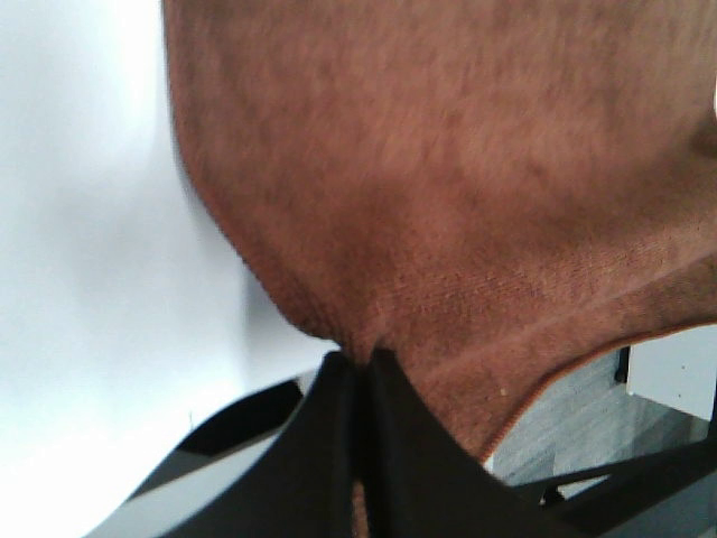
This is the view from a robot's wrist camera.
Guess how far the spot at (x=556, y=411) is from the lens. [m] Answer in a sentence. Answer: The spot at (x=556, y=411) sits 1.777 m from the camera.
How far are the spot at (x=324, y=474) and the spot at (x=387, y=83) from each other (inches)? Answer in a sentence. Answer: distance from the spot at (x=324, y=474) to the spot at (x=387, y=83) is roughly 5.1 in
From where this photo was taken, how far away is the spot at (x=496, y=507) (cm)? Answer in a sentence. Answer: The range from the camera to the spot at (x=496, y=507) is 6.5 cm.
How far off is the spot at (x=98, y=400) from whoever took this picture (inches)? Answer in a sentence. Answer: From where the picture was taken, the spot at (x=98, y=400) is about 5.8 in away.
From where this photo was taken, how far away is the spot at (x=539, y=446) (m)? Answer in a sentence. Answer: The spot at (x=539, y=446) has a depth from the camera of 1.751 m.
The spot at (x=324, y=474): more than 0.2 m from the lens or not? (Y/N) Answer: N
